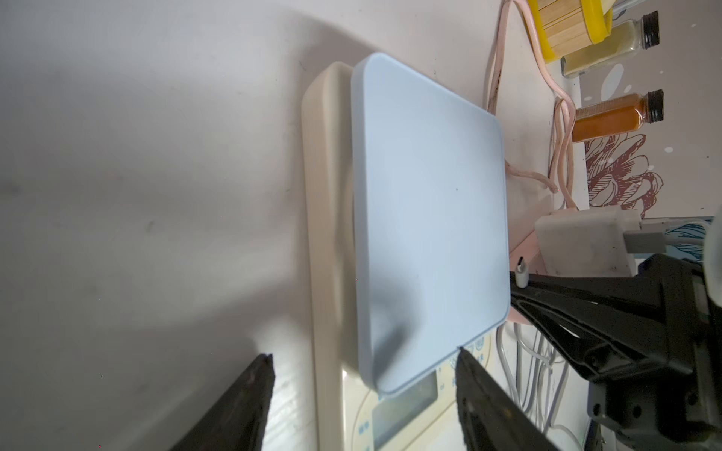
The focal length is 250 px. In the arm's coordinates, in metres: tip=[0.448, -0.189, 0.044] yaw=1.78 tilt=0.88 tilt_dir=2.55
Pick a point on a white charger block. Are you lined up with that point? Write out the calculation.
White charger block: pixel (578, 242)
Where the gripper would land if lowered vertically: (359, 364)
Error right in the picture ≈ 0.218 m
Error up in the picture ≈ 0.045 m
Picture right, in the arm's axes = (cos(yaw), sin(yaw)) = (cos(1.78), sin(1.78)) = (-0.208, 0.978)
Picture up, in the arm's axes = (-sin(yaw), cos(yaw)) = (-0.978, -0.208)
Move = error right × picture right + error up × picture up = 0.218 × (-0.208, 0.978) + 0.045 × (-0.978, -0.208) = (-0.089, 0.204) m
Target = tip + move = (0.448, -0.189) + (-0.089, 0.204) = (0.359, 0.015) m
Length of the move = √((-0.089)² + 0.204²) = 0.223 m
Lined up (within 0.02 m)? 0.223 ≥ 0.02, so no
